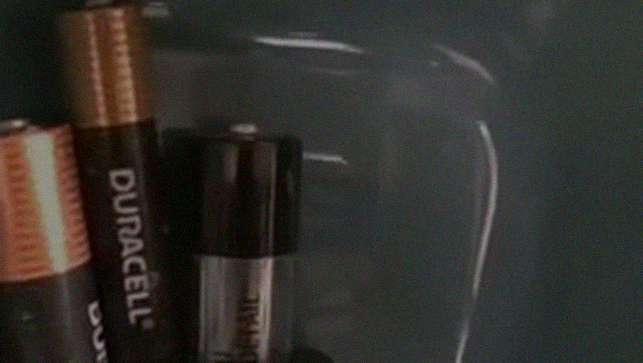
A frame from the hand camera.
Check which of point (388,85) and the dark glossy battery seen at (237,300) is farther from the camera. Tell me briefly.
I think point (388,85).
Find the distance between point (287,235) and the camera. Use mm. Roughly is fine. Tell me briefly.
Approximately 103 mm.
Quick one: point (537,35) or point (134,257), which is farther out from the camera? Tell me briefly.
Point (537,35) is more distant.
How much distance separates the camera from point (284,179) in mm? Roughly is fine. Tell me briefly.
Maybe 104 mm.
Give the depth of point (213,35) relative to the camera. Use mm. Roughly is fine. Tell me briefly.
Looks like 112 mm.
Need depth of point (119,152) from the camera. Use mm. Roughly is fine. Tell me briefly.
98 mm.
